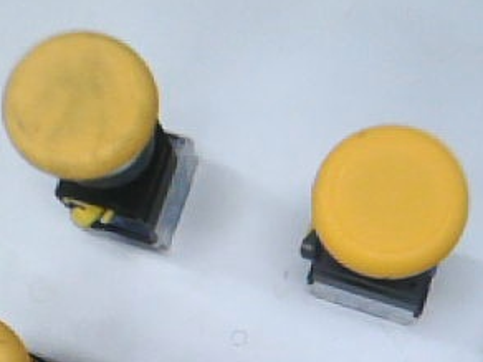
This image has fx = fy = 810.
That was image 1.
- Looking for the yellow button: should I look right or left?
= right
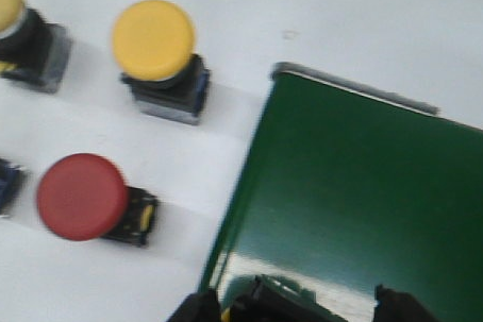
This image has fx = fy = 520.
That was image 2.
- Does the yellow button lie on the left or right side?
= left
